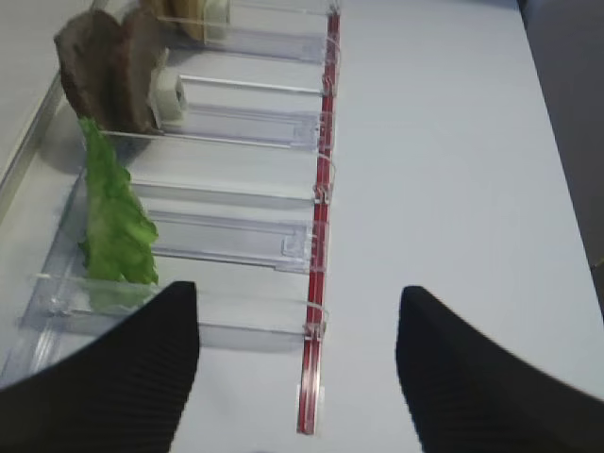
Operator: When you look at this photo, can you tell me which of the two, pixel (x=231, y=343) or pixel (x=435, y=102), is positioned farther away from the camera that took it?
Robot: pixel (x=435, y=102)
Operator: Give me the depth of pixel (x=455, y=172). (Unit: cm) Digits only.
Robot: 38.0
Operator: Compute the depth of pixel (x=525, y=370) in camera coordinates. (Unit: cm) Digits only.
Robot: 7.9
